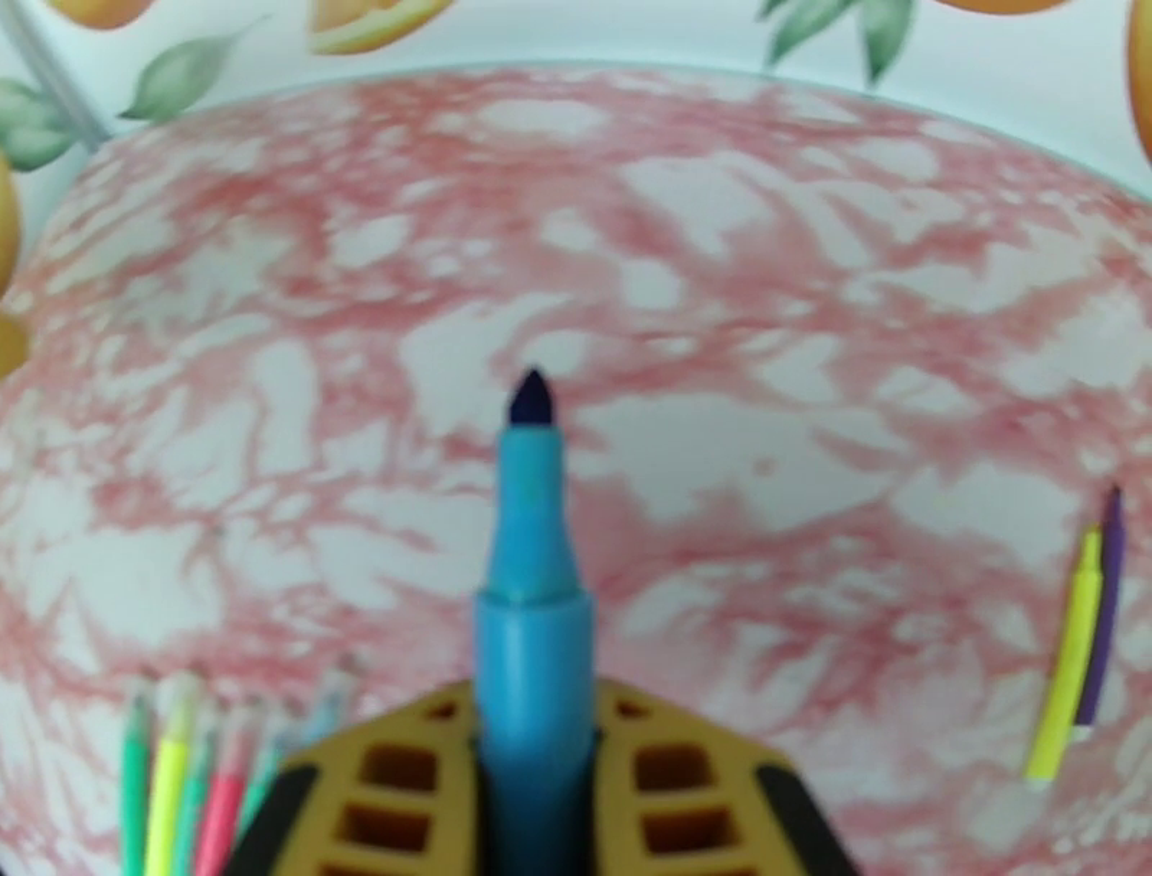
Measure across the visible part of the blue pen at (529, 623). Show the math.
Actual span: about 1.3 cm
Edges: (475, 623), (592, 623)
Apparent span = 592 - 475 = 117 px
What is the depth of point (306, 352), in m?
0.291
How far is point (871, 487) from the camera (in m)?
0.215
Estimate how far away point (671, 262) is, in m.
0.276
